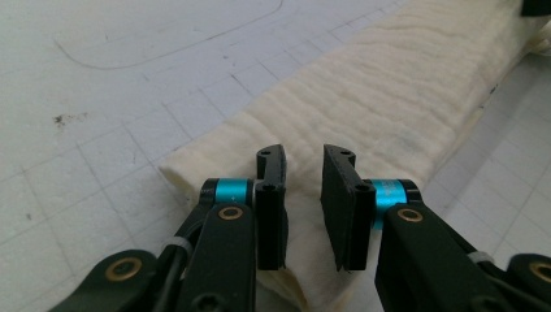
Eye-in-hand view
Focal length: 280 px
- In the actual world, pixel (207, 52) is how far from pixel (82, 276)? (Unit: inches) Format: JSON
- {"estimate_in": 4.8}
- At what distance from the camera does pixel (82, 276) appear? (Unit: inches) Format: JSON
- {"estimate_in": 3.7}
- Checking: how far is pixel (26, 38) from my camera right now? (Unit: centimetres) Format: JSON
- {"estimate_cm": 14.7}
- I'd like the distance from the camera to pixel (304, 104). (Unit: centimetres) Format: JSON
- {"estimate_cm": 13.2}
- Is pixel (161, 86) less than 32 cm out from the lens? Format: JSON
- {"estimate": true}
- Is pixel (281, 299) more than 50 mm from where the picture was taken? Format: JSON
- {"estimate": true}
